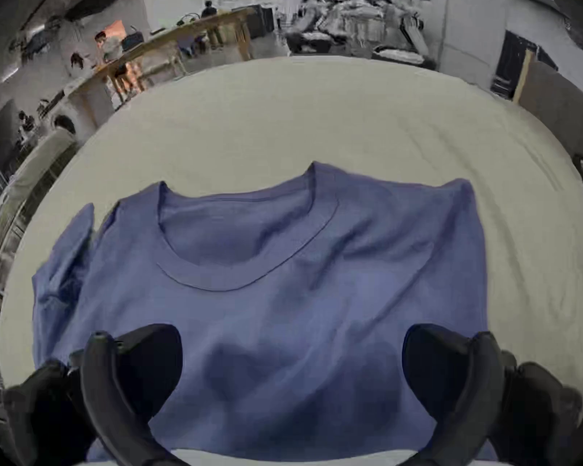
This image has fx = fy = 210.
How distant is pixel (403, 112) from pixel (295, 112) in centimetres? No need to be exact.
Approximately 19 centimetres

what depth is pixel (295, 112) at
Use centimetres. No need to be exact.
Approximately 28 centimetres

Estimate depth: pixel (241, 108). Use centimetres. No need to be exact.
Approximately 31 centimetres

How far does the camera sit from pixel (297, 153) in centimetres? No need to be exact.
Approximately 22 centimetres

